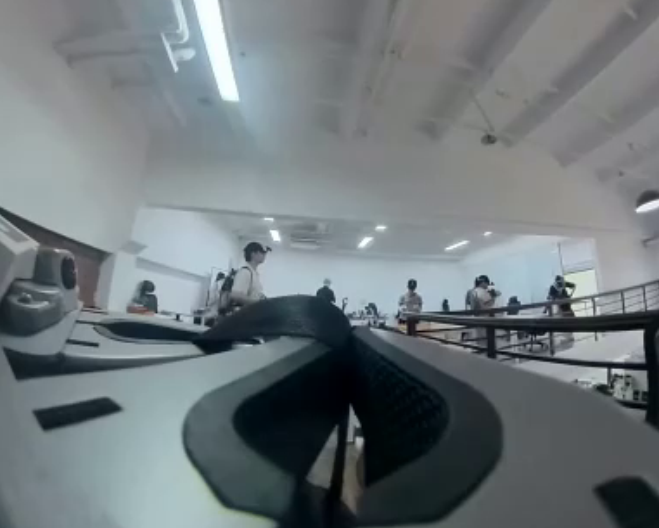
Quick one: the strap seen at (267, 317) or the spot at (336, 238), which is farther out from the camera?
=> The spot at (336, 238), it's more distant.
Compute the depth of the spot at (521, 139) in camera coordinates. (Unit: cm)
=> Depth: 311.3 centimeters.
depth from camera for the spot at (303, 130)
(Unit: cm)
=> The spot at (303, 130) sits about 341.9 centimeters away.
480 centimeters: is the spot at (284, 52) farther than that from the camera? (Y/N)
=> N
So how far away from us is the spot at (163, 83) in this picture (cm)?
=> About 232.9 centimeters from the camera.
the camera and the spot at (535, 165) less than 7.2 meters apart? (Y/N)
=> Y
